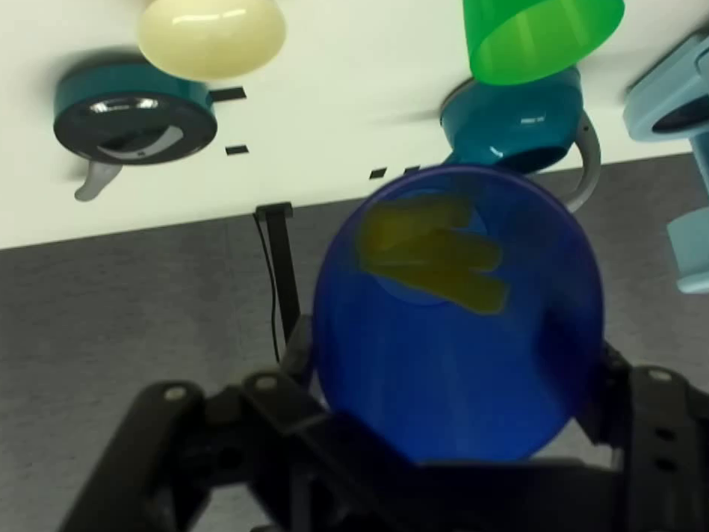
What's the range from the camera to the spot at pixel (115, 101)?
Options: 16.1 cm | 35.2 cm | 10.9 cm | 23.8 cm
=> 35.2 cm
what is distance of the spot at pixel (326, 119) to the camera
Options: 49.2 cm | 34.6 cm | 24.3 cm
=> 49.2 cm
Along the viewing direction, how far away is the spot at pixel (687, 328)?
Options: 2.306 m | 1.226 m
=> 1.226 m
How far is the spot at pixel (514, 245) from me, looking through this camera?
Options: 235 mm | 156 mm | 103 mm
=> 156 mm
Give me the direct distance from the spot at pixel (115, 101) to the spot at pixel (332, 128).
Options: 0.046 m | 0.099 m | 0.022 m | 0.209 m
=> 0.209 m
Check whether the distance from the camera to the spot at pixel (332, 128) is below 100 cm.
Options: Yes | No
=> Yes
